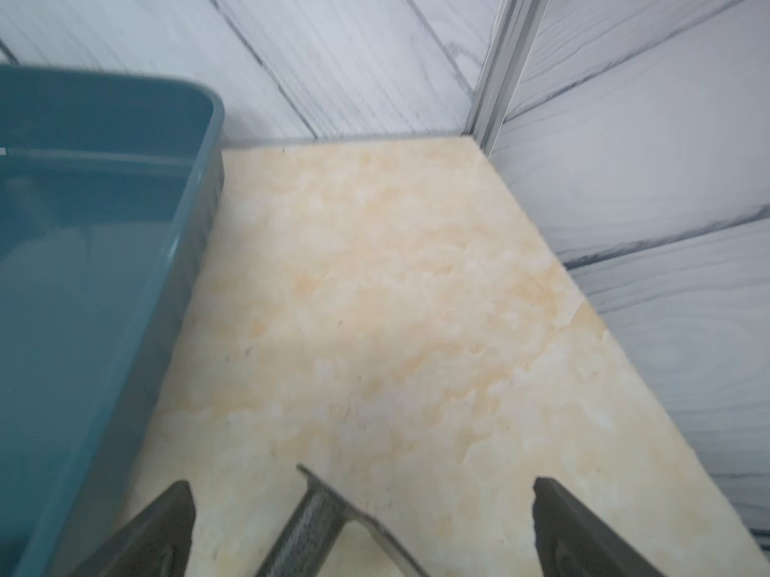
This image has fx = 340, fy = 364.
### State the distance between the gripper fingertips and the grey textured shaft at pixel (313, 517).
approximately 64 millimetres

